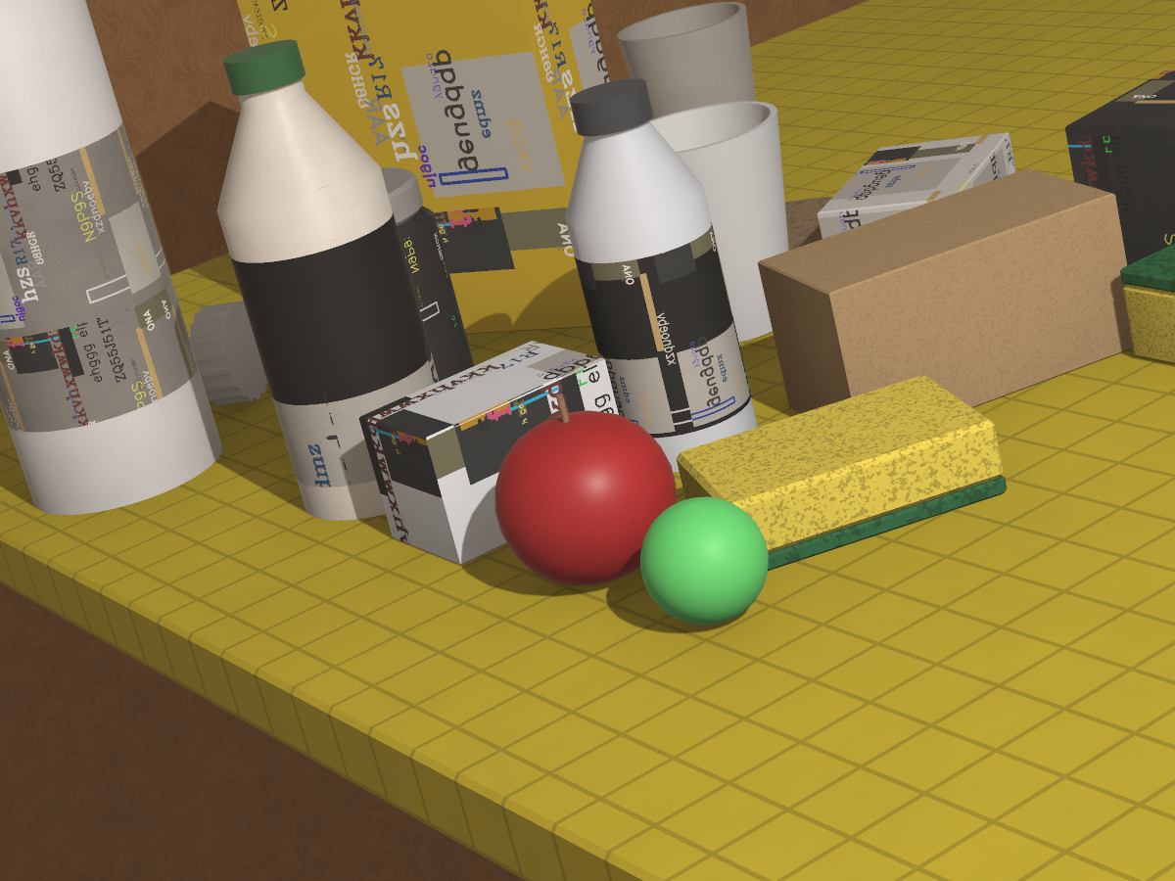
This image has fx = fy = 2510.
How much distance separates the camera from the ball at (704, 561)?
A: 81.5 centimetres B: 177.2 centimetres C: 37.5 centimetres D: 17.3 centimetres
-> A
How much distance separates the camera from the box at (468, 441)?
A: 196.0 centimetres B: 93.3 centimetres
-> B
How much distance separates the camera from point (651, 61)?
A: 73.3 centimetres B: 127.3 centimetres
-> B
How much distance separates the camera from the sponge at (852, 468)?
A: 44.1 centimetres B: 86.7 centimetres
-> B
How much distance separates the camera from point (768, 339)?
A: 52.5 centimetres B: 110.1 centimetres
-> B
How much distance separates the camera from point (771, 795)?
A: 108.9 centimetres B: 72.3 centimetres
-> B
